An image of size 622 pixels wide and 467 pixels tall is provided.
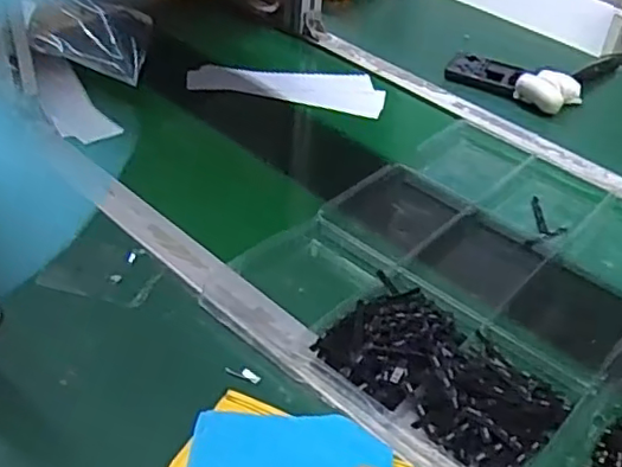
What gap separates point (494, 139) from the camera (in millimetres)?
831

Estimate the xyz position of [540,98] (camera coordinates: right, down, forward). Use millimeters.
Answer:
(304, -178, 920)

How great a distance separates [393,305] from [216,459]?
198mm

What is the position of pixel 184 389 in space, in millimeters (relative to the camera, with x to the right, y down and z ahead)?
(-97, 119, 544)

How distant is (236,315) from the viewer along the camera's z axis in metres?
0.597

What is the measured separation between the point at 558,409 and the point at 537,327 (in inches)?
3.72

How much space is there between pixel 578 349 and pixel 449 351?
0.126 meters

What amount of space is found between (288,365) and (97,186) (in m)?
0.280

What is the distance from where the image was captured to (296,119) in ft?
3.841

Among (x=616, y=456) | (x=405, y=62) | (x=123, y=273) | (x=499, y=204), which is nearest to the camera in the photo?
(x=616, y=456)

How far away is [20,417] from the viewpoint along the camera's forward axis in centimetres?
51.1

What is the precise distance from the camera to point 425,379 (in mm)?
541

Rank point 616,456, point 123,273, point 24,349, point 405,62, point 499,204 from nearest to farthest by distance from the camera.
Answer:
point 616,456, point 24,349, point 123,273, point 499,204, point 405,62

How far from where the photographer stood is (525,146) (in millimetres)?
839

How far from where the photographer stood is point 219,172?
34.31 inches

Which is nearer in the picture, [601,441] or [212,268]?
[601,441]

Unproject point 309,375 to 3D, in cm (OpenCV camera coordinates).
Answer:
(-0.1, 11.1, 55.2)

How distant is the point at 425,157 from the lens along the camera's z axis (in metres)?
0.798

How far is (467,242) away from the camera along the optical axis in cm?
74.0

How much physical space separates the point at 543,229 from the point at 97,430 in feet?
1.571

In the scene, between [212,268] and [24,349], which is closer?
[24,349]

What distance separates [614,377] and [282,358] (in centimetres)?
27.2
